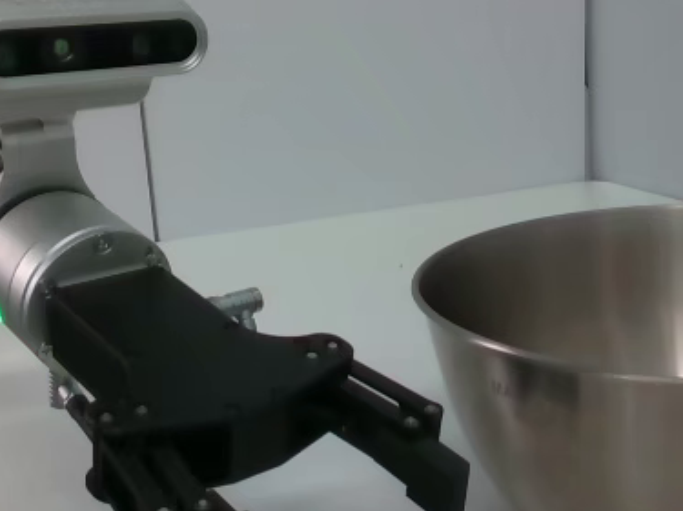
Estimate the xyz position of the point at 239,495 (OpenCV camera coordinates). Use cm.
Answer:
(-4.1, 9.6, 44.6)

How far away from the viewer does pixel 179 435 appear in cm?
29.5

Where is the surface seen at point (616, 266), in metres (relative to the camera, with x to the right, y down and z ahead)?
(0.120, 0.005, 0.483)

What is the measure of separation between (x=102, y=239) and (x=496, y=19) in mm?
634

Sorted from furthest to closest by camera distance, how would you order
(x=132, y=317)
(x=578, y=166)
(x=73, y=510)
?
(x=578, y=166) → (x=73, y=510) → (x=132, y=317)

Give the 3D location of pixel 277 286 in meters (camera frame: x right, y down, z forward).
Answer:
(-0.043, 0.021, 0.744)

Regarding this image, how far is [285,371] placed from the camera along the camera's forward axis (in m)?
0.32

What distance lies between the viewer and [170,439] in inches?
11.59

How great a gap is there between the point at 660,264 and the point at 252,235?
46.8cm

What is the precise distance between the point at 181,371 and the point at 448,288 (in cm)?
15.6

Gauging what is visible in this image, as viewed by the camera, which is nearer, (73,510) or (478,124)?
(73,510)

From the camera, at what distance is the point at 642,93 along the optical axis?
0.92 metres

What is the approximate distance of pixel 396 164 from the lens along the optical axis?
0.94 metres

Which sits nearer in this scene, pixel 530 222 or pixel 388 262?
pixel 530 222

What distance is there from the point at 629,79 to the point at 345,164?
25.2cm

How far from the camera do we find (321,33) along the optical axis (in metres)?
0.89

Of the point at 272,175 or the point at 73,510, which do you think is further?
the point at 272,175

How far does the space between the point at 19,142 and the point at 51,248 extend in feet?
0.14

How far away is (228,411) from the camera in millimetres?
302

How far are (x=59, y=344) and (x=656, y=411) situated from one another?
0.18 m

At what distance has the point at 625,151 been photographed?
953 millimetres

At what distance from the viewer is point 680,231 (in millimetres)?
481

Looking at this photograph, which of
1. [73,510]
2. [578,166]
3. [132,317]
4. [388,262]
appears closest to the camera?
[132,317]
